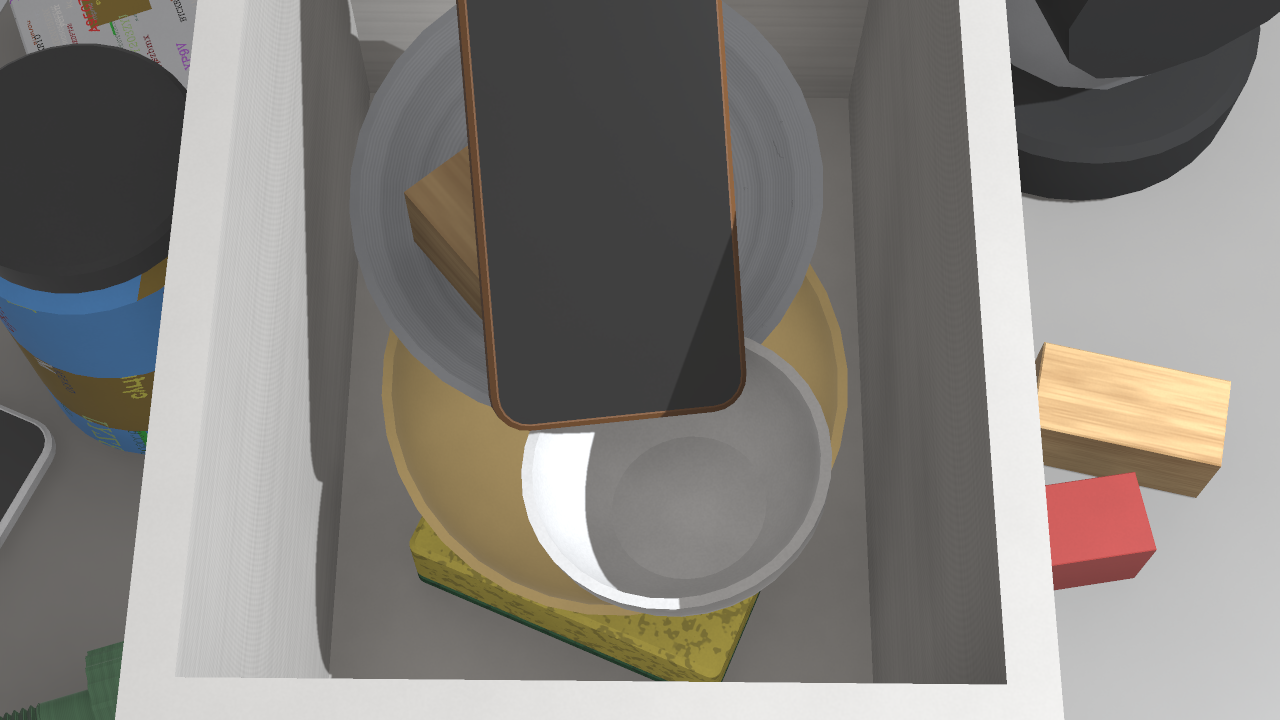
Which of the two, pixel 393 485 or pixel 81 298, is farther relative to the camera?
pixel 393 485

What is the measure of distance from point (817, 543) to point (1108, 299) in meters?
0.14

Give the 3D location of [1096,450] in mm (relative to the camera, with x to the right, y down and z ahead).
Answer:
(151, 30, 653)

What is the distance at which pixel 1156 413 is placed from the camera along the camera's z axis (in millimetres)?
649

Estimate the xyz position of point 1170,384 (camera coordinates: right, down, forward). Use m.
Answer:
(0.176, 0.008, 0.653)

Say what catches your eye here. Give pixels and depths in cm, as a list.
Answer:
- bowl (685,496): 55.8 cm
- block (1130,419): 64.8 cm

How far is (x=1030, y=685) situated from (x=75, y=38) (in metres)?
0.45

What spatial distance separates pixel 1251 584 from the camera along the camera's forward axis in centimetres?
65.9

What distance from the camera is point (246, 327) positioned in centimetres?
49.3

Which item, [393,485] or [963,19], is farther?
[393,485]

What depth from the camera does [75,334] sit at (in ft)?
1.89

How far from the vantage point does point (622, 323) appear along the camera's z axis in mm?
532

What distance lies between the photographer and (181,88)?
1.877 ft

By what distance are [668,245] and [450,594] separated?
0.17 meters

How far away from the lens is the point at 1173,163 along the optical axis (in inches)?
27.74

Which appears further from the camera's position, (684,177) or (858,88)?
(858,88)

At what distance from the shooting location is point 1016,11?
67.6 centimetres

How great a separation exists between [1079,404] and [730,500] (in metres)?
0.15
